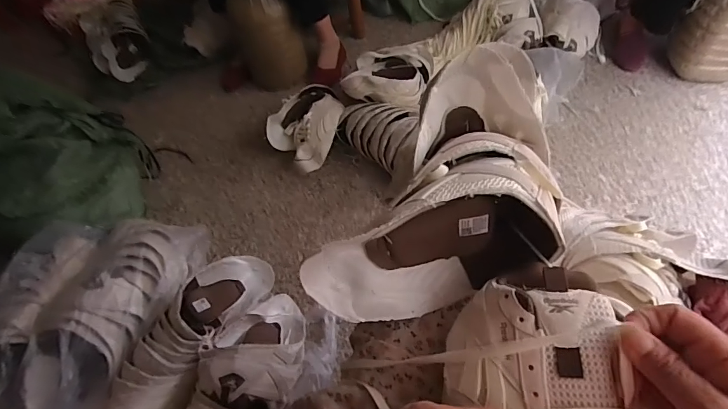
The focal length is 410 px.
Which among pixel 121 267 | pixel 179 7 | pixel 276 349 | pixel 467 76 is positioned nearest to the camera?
pixel 467 76

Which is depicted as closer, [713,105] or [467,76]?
[467,76]

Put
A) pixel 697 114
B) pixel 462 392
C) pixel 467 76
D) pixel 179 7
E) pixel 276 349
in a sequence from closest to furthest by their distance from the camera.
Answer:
pixel 462 392 < pixel 467 76 < pixel 276 349 < pixel 697 114 < pixel 179 7

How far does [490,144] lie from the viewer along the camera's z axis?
13.13 inches

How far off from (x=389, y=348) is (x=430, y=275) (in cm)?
7.6

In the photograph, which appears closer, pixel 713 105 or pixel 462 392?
pixel 462 392

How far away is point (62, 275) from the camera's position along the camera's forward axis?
0.770m

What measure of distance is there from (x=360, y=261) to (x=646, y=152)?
998 millimetres

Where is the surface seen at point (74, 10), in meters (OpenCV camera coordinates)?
(-1.149, -0.769, 1.636)

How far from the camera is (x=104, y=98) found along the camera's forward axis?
1.357 m

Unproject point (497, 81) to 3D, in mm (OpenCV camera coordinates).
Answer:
(113, -104, 348)

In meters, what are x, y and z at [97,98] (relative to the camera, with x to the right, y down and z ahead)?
(-0.870, -0.345, 1.349)

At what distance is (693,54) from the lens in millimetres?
1143

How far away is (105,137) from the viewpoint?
104.0 centimetres

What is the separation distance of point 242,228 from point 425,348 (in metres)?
0.746

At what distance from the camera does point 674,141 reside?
1047 millimetres

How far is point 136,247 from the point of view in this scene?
820mm

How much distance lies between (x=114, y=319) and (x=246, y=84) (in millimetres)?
859

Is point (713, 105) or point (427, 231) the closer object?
point (427, 231)

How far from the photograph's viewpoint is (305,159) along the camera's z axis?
106.9cm

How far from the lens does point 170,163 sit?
45.86 inches

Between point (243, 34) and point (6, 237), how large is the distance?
807 millimetres

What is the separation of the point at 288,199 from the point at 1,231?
0.659 meters
